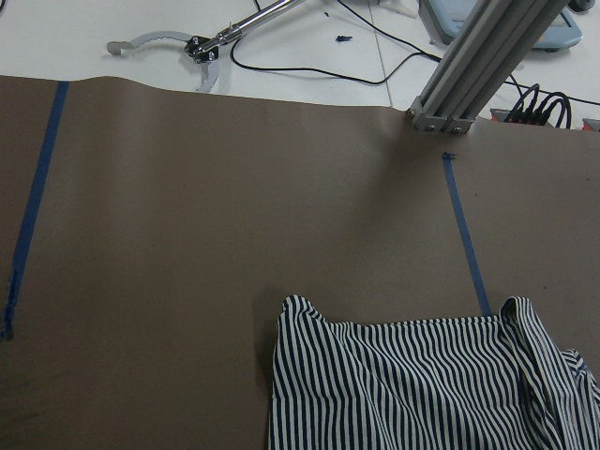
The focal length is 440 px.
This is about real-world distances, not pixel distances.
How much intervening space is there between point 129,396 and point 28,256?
0.454 ft

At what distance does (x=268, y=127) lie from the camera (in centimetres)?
45.4

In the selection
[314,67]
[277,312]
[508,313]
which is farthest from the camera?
[314,67]

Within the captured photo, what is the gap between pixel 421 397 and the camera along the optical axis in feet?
1.14

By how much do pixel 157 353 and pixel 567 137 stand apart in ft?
1.75

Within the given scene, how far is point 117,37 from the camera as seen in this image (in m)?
0.61

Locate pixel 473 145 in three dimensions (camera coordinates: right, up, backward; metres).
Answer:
(0.200, 0.094, -0.502)

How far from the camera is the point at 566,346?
0.41 m

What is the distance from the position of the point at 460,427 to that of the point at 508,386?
58mm

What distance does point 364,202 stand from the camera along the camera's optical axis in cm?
43.3

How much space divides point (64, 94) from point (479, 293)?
44.2 cm

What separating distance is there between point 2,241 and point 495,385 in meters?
0.42

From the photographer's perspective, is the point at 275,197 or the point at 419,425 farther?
the point at 275,197

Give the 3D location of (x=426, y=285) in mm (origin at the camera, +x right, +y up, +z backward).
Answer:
(116, -54, -404)

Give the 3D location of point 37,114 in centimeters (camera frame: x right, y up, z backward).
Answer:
(-24.5, 10.5, -40.6)

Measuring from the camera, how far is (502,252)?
43.7 centimetres

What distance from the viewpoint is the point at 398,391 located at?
0.35 m

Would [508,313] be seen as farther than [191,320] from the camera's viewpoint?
Yes

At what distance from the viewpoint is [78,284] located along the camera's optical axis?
34.1 centimetres

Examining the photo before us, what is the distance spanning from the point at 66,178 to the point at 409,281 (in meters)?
0.32

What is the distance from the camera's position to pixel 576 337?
41.1cm

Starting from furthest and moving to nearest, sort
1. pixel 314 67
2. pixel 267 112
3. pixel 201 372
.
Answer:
1. pixel 314 67
2. pixel 267 112
3. pixel 201 372

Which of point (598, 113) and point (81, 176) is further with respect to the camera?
point (598, 113)
